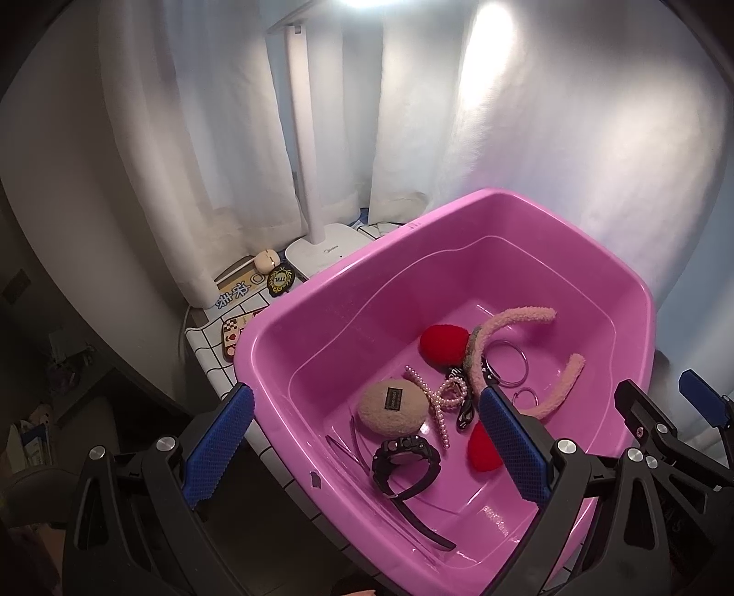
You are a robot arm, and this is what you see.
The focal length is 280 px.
[request] quick q: the black grid at [207, 349] under 60 cm from the cam?
A. No
B. Yes
[reply] B
[request] Which of the black watch at [403, 459] and the beige case at [269, 262] is the camera farther from?
A. the beige case
B. the black watch
[reply] A
[request] what is distance between pixel [291, 85] and the black grid at [207, 349]
A. 99.3 cm
B. 62.0 cm
C. 38.7 cm
D. 24.1 cm
[reply] C
[request] Need to know if pixel [123, 275] is further from the camera than the pink plastic tub at [294, 317].
A. Yes
B. No
[reply] A
[request] I need to know if pixel [291, 85] is closer than 10 cm to the camera.
A. Yes
B. No
[reply] B
[request] How far away from the viewer does pixel [457, 391] sit?
A. 15.8 cm
B. 31.1 cm
[reply] B
[request] Tell me how far into the scene pixel [506, 102] sits, measured from the camera.
A. 13.1 cm
B. 32.7 cm
C. 8.3 cm
D. 20.7 cm
[reply] D
[request] How far would I have to move to get from pixel [457, 391] to the pink plastic tub at [294, 317] in a straight line?
A. 15.2 cm
B. 21.7 cm
[reply] B
